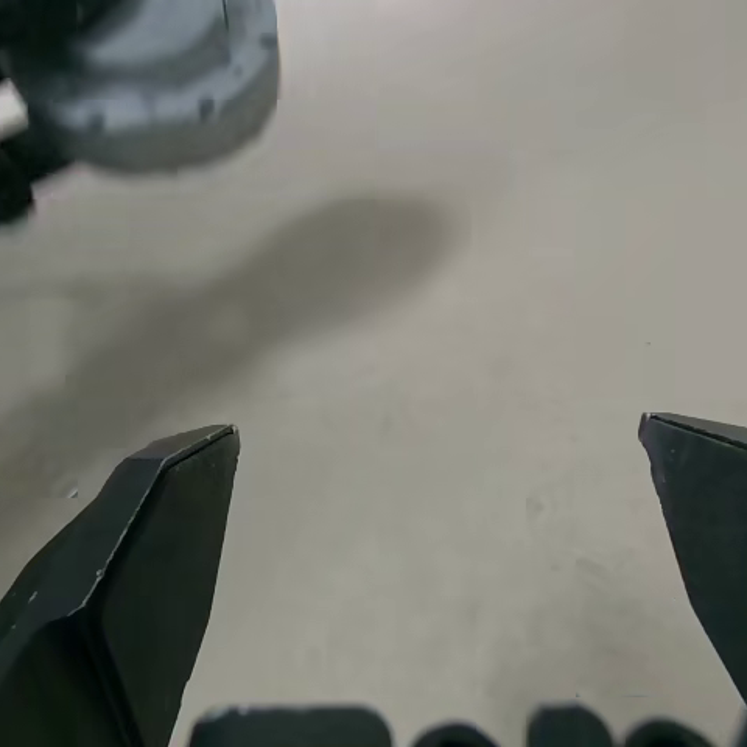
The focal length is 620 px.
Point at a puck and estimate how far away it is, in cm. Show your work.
Position in the image: (167, 78)
Edge pixels: (17, 86), (277, 86)
Span in pixels = 277 − 17 = 260 px
Physical span ≈ 8.0 cm
Distance from the camera = focal length × physical span / span in pixels = 620 × 8.0 / 260 = 19.1 cm
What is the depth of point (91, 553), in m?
0.063
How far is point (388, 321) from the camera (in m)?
0.253
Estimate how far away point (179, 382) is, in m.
0.259
